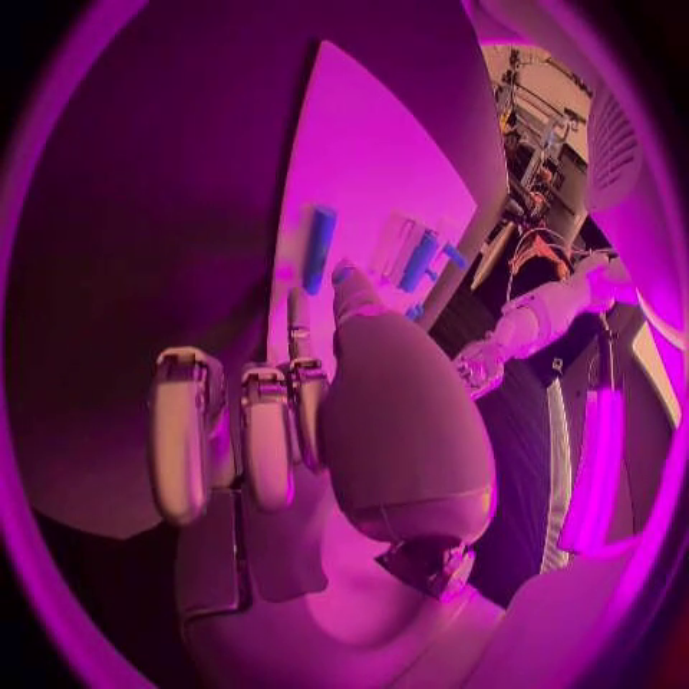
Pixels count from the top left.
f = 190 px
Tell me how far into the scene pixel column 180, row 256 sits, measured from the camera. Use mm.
76 millimeters
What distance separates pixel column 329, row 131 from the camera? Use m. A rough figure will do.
0.08 meters
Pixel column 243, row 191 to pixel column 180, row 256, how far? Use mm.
43 millimeters
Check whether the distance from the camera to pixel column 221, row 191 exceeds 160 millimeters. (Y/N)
N
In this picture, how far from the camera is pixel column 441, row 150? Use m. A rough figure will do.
0.14 meters
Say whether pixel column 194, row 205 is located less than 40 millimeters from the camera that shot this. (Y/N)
N
